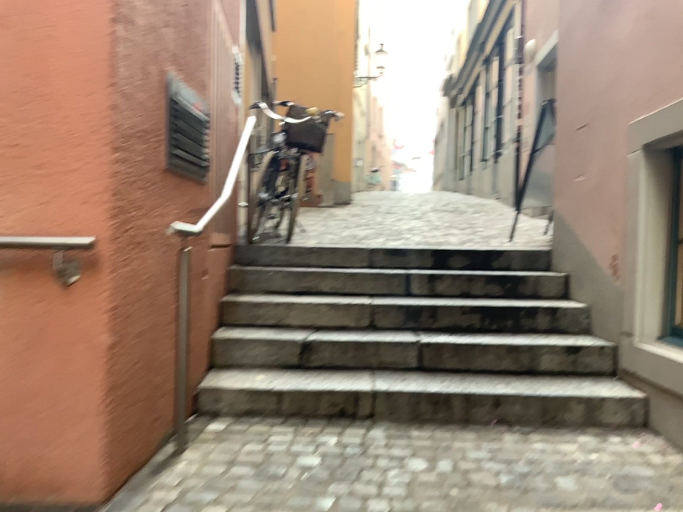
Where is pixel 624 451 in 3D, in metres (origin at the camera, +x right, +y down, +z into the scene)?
(1.17, 0.79, 2.31)

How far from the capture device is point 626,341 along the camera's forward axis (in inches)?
112

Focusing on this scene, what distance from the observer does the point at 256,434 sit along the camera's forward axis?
2393mm

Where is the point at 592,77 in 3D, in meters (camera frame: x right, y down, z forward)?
(1.47, -1.03, 3.28)

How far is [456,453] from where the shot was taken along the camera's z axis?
226 centimetres

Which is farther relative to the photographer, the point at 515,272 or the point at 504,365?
the point at 515,272

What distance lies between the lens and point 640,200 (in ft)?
9.02

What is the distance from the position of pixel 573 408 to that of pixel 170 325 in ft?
6.09

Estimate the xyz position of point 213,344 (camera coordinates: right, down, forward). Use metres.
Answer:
(-0.68, 0.48, 3.14)

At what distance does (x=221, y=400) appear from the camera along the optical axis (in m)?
2.69

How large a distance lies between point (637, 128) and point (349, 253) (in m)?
1.92

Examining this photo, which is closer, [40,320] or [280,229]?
[40,320]

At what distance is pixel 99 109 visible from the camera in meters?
1.78

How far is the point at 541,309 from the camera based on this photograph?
11.2 ft

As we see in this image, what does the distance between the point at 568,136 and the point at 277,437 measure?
8.67 feet

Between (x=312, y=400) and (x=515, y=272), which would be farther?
(x=515, y=272)

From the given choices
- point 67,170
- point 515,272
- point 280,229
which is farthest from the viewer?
point 280,229

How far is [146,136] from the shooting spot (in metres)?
2.06

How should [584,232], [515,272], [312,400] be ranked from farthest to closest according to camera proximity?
[515,272]
[584,232]
[312,400]

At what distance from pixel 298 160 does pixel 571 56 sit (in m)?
2.11

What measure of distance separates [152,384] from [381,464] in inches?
36.0

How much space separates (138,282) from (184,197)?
0.58 m

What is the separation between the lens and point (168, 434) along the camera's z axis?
7.45 feet
